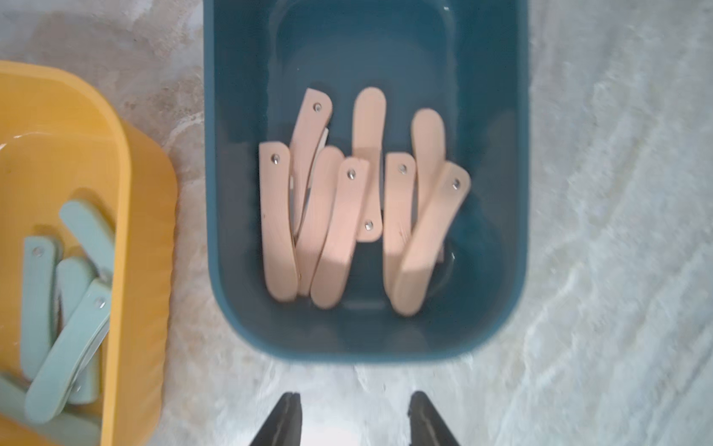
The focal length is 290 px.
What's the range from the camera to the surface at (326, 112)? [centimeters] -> about 20.6 cm
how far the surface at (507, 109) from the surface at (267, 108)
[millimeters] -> about 156 mm
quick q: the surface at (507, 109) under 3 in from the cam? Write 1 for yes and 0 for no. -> 0
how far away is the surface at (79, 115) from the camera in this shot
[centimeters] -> about 19.0 cm
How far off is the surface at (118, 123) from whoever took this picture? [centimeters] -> about 15.3 cm
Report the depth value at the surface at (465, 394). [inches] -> about 8.4 in
